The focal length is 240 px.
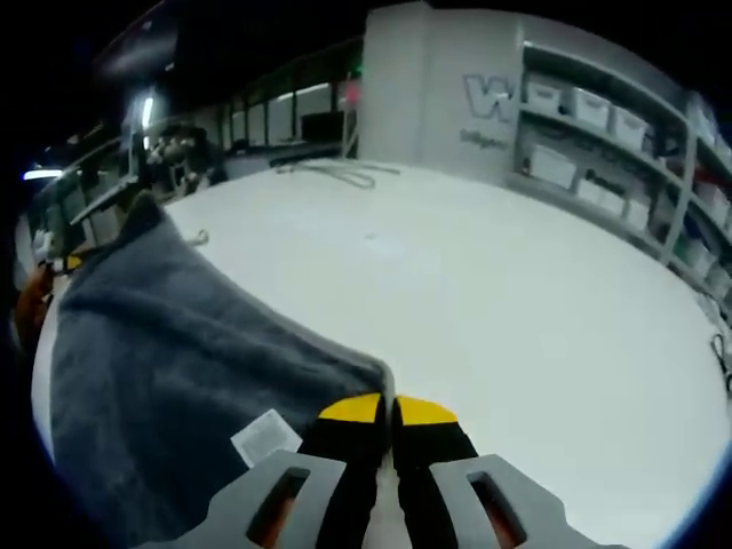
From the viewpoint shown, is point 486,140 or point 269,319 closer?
point 269,319

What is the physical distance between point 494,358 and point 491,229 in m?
0.26

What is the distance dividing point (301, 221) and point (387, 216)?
129mm

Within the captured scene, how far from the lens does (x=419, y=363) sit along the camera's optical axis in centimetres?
15.0

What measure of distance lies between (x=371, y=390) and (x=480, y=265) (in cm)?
19.1

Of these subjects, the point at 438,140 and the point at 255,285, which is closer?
the point at 255,285

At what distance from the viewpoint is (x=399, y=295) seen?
20.5 centimetres

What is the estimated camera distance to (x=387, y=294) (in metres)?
0.20

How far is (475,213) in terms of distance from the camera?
40.3cm

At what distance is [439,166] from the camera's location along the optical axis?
2322 millimetres

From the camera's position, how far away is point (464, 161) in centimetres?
215.1

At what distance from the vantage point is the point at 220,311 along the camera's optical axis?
0.17m

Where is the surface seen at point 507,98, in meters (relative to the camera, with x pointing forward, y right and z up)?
(1.553, 1.190, 1.766)

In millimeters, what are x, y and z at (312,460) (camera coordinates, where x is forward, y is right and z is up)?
(57, -21, -53)

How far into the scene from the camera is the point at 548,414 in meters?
0.11

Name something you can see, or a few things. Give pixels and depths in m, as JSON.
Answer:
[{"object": "white table", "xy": [515, 299], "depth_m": 0.207}]

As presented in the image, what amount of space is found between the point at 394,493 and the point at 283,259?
0.772 ft

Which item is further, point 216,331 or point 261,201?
point 261,201
